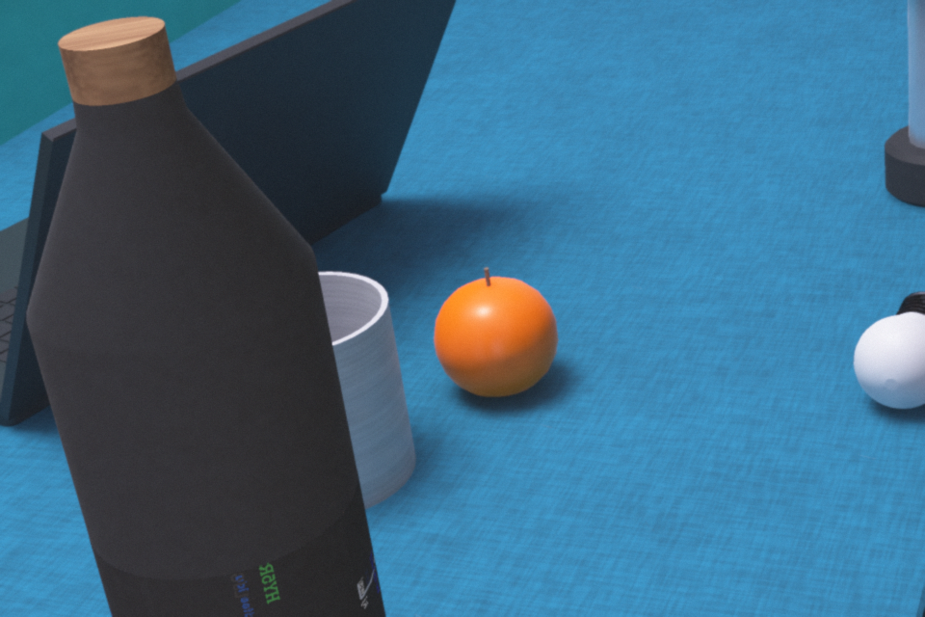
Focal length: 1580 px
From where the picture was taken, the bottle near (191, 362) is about 44.2 cm away.
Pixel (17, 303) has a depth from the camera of 83.9 cm.
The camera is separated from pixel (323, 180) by 103.7 cm.
